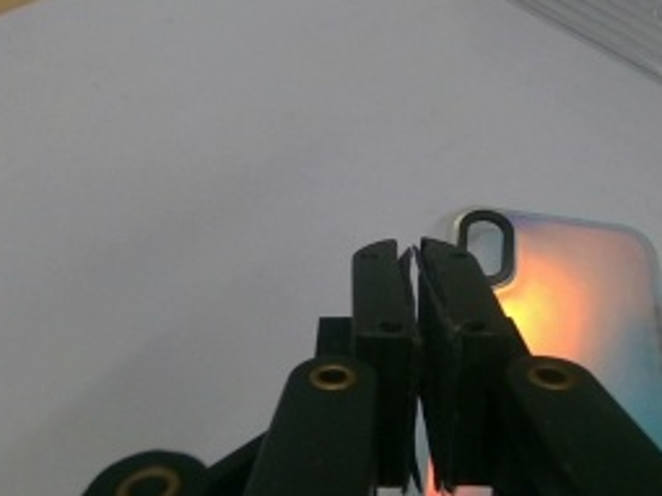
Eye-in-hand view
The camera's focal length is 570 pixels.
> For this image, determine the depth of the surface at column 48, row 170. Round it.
Approximately 9 in
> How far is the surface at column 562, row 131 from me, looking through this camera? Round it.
Approximately 10 in
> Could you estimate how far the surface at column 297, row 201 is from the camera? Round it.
Approximately 9 in
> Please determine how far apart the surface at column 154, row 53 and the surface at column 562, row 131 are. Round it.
Approximately 8 in
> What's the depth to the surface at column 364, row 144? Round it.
Approximately 9 in
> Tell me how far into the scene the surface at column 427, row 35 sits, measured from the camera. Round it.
Approximately 11 in
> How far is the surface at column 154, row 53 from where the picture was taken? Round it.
Approximately 11 in
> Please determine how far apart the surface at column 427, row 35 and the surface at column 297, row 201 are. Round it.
Approximately 5 in
